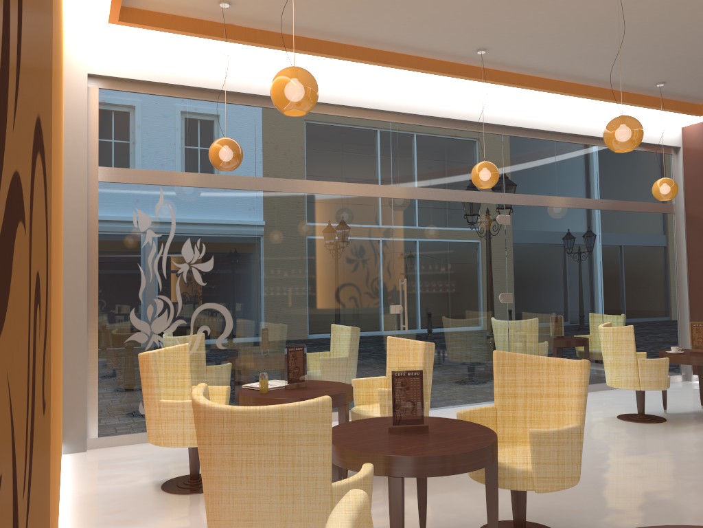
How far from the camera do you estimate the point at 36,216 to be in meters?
1.03

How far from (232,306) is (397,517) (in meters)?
3.92

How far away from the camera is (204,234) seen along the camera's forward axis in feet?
20.3

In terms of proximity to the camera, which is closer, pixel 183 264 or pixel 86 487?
pixel 86 487

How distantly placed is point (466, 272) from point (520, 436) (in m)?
3.89

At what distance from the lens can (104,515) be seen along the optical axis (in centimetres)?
391

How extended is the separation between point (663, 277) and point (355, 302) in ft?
16.5

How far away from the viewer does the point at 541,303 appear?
7980 mm

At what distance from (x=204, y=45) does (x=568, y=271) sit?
539 cm

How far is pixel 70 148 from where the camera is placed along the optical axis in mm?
5616

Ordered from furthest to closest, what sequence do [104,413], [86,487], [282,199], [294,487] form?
[282,199], [104,413], [86,487], [294,487]

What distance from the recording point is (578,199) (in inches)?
328

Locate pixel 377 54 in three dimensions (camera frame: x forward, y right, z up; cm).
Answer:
(653, 28, 224)

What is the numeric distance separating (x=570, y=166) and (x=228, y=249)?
191 inches

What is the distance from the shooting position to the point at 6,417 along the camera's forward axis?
54 centimetres

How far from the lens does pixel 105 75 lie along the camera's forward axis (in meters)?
5.78

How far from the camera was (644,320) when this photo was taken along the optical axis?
8771mm

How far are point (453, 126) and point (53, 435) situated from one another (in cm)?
620

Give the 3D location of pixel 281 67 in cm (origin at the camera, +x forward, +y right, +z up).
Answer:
(653, -75, 210)

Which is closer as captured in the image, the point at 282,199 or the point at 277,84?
the point at 277,84

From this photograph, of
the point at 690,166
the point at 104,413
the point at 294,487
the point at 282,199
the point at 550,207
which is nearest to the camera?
the point at 294,487

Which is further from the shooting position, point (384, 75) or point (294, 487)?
point (384, 75)

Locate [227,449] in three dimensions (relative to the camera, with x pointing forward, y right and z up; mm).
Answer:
(2276, -463, -694)
